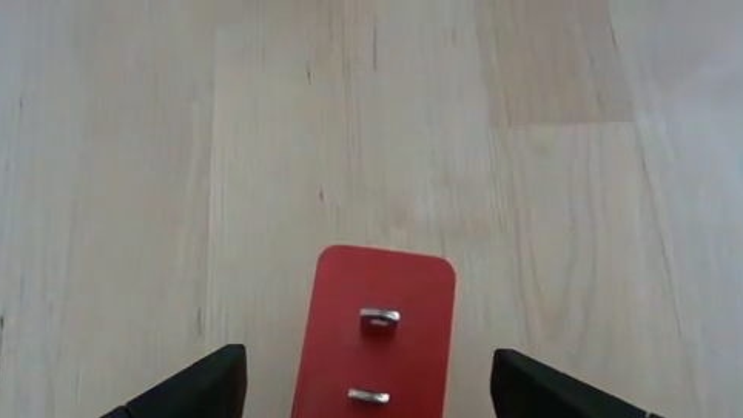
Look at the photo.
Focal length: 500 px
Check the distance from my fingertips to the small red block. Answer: 17 millimetres
